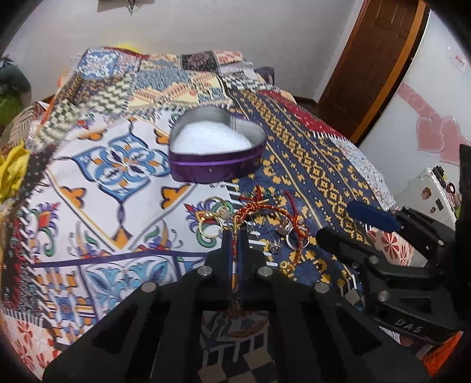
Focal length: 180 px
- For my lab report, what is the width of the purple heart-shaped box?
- 8.9 centimetres
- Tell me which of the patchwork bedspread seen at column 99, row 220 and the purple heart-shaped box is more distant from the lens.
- the purple heart-shaped box
